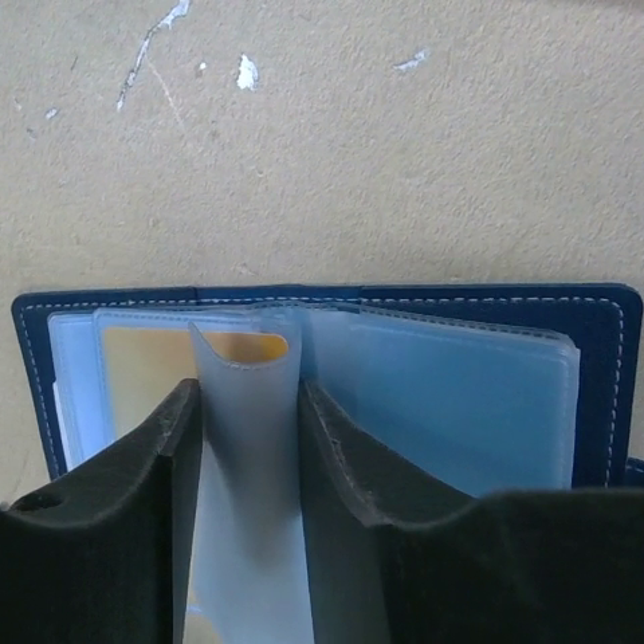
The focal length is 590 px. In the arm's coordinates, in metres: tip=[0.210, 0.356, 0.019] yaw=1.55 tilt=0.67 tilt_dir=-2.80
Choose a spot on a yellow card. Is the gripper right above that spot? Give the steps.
Yellow card: pixel (150, 361)
Where the gripper would land: (248, 391)
Gap right in the picture ≈ -0.028 m
Gap up in the picture ≈ 0.004 m
Picture right, in the arm's axes = (cos(yaw), sin(yaw)) = (cos(1.55), sin(1.55)) = (0.021, 1.000)
Picture up, in the arm's axes = (-sin(yaw), cos(yaw)) = (-1.000, 0.021)
Move = gap right × picture right + gap up × picture up = -0.028 × (0.021, 1.000) + 0.004 × (-1.000, 0.021) = (-0.005, -0.028) m
New position = tip + move = (0.210, 0.356) + (-0.005, -0.028) = (0.205, 0.328) m
Length of the move = √((-0.005)² + (-0.028)²) = 0.028 m
Lined up (within 0.02 m)? 0.028 ≥ 0.02, so no
